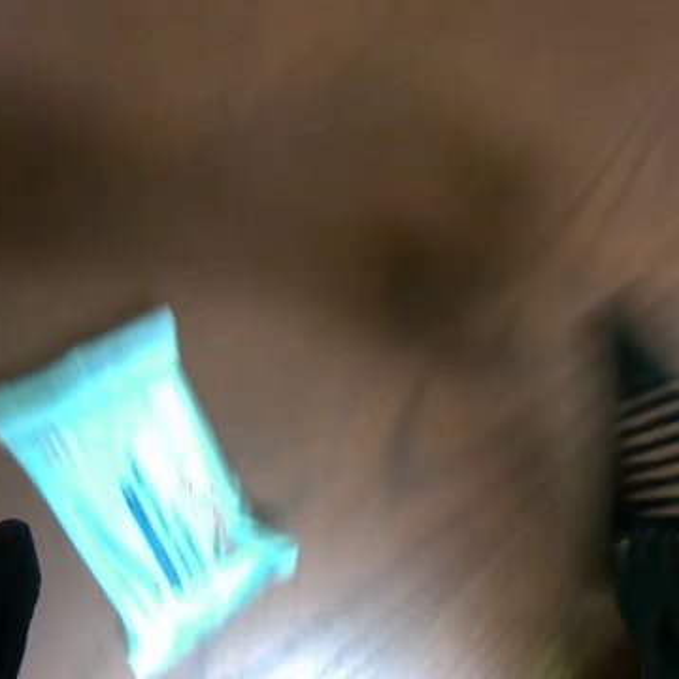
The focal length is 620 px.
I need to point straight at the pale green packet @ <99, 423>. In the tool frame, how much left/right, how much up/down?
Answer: To line the gripper up with the pale green packet @ <99, 423> in its own frame, it should move 10.2 centimeters to the left and 8.4 centimeters down.
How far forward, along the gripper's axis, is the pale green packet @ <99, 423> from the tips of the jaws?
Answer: Counting only the direction the gripper points, the pale green packet @ <99, 423> is ahead of the jaw tips by 16.3 centimeters.
